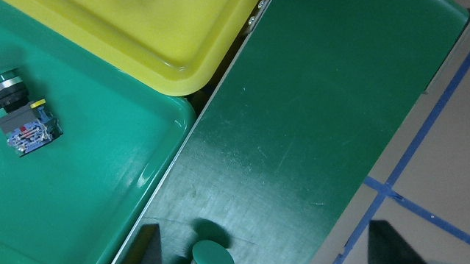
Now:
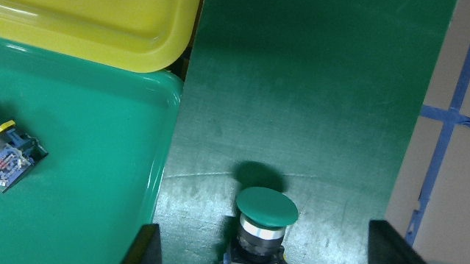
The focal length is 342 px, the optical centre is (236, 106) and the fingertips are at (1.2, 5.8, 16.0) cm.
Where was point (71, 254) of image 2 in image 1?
[55, 221]
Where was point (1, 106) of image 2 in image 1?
[36, 84]
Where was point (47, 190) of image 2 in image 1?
[52, 163]
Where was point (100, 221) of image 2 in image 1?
[88, 201]
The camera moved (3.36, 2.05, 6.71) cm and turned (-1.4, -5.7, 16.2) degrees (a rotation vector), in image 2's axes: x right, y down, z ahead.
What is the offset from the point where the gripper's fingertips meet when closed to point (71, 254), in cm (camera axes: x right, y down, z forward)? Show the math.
Same point in image 1: (55, 221)
Lens distortion: small
With the camera's turn undone = (55, 221) rotated by (1.4, 5.7, -16.2) degrees = (133, 246)
Disparity in x = 133 − 71 = 62 px
Pixels from centre = 133 − 236 = -103 px
Depth = (focal length × move right − pixels from centre × move ahead) ÷ disparity = (342 × 3.36 − (-103) × 6.71) ÷ 62 = (1149.12 − (-691.13)) ÷ 62 = 1840.25 ÷ 62 = 29.7 cm
Right of the camera = (x − centre x) × depth ÷ focal length = (71 − 236) × 29.7 ÷ 342 = -14.3 cm
Down from the camera = (y − centre y) × depth ÷ focal length = (254 − 106) × 29.7 ÷ 342 = 12.9 cm
From the fingertips = (right, down, depth) − fingertips = (-14.3, 12.9, 29.7) − (1.2, 5.8, 16.0) = (-15.5, 7.1, 13.7) cm
Between the fingers? no
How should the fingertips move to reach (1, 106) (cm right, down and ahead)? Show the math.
Same point in image 1: (36, 84)
Lens distortion: small
With the camera's turn undone = (36, 84) rotated by (1.4, 5.7, -16.2) degrees = (79, 126)
Disparity in x = 79 − 1 = 78 px
Pixels from centre = 79 − 236 = -157 px
Depth = (focal length × move right − pixels from centre × move ahead) ÷ disparity = (342 × 3.36 − (-157) × 6.71) ÷ 78 = (1149.12 − (-1053.47)) ÷ 78 = 2202.59 ÷ 78 = 28.2 cm
Right of the camera = (x − centre x) × depth ÷ focal length = (1 − 236) × 28.2 ÷ 342 = -19.4 cm
Down from the camera = (y − centre y) × depth ÷ focal length = (106 − 106) × 28.2 ÷ 342 = 0.0 cm
From the fingertips = (right, down, depth) − fingertips = (-19.4, 0.0, 28.2) − (1.2, 5.8, 16.0) = (-20.6, -5.8, 12.2) cm
Between the fingers? no
